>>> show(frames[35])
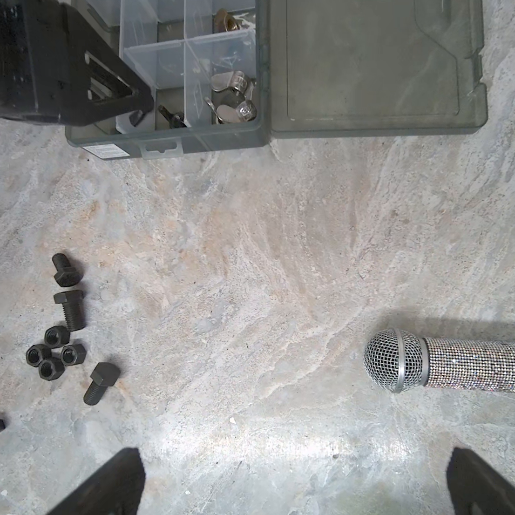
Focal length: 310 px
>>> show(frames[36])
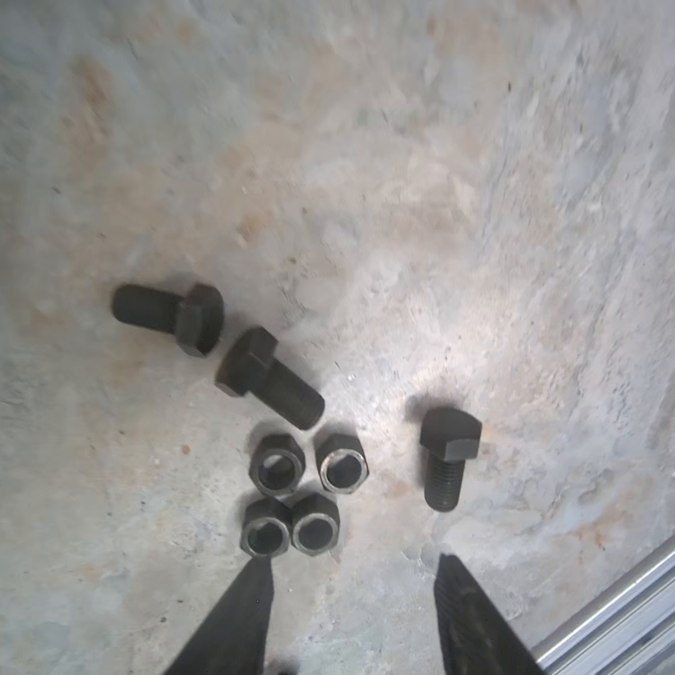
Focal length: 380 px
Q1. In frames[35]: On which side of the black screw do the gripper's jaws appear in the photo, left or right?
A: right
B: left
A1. A

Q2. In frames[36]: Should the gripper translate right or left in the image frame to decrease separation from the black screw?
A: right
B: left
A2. A

